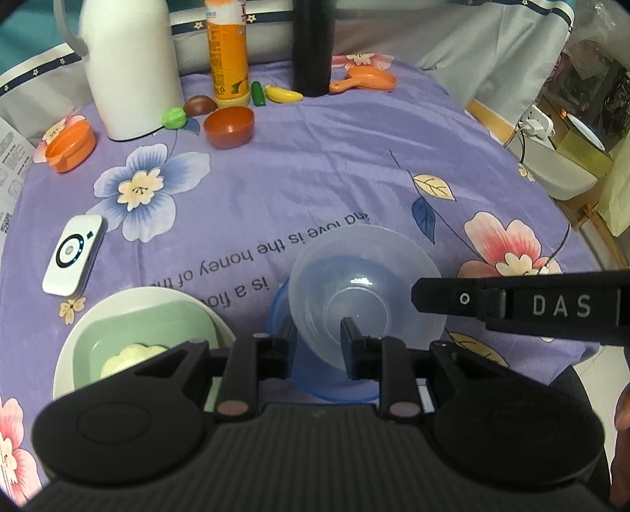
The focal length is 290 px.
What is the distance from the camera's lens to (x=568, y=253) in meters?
0.29

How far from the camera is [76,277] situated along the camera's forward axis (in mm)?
215

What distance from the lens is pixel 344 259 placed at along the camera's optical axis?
165 millimetres

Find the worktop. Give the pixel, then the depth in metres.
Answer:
(335, 158), 0.340 metres

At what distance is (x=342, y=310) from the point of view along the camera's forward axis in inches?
6.43

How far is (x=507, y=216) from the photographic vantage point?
0.31 metres

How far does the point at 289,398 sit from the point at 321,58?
0.45 m

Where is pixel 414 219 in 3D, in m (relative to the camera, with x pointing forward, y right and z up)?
(0.294, 0.100, 0.035)

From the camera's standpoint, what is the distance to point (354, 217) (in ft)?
0.95

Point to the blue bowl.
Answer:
[280, 315]

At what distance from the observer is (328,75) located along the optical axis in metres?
0.41

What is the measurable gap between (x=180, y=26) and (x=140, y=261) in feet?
1.36

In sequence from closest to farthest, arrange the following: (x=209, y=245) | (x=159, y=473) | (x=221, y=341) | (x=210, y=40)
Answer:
(x=159, y=473)
(x=221, y=341)
(x=209, y=245)
(x=210, y=40)

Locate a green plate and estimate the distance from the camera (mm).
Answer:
(158,327), 203 mm

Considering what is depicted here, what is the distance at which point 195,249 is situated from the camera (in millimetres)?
260

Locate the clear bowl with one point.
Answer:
(366, 268)

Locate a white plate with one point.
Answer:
(66, 360)

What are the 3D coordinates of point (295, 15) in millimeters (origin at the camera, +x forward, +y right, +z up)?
(322, -33, 344)

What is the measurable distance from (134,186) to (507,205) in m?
0.47

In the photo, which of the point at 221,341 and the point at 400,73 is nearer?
the point at 221,341

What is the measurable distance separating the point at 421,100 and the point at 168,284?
0.50 metres

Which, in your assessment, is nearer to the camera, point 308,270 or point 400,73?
point 308,270
